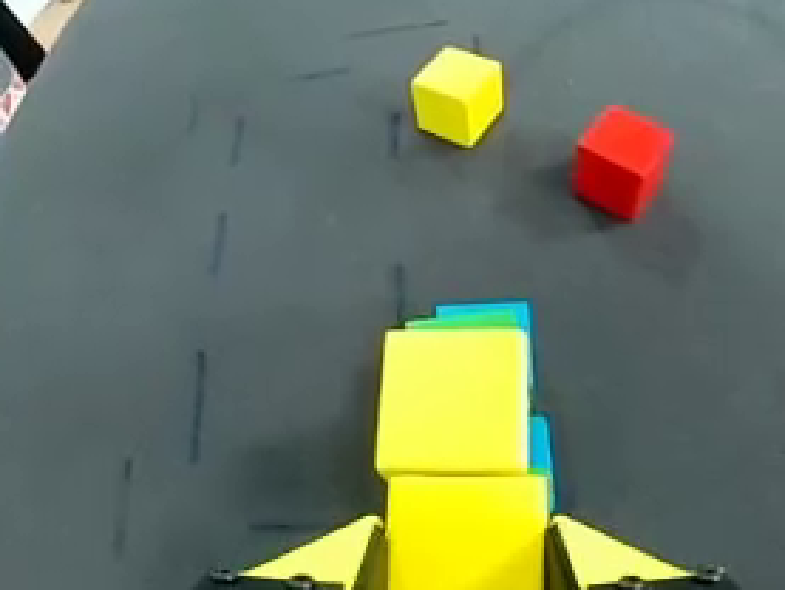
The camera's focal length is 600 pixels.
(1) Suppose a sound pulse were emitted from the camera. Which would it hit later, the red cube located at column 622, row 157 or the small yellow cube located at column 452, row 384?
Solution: the red cube
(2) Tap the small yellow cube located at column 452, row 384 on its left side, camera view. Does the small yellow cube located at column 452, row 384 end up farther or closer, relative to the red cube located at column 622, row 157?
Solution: closer
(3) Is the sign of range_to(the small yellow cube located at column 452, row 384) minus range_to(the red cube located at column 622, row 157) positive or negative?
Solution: negative
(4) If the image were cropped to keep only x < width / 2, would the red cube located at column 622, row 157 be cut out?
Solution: yes
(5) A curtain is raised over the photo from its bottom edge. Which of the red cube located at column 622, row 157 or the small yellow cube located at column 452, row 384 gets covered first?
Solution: the small yellow cube
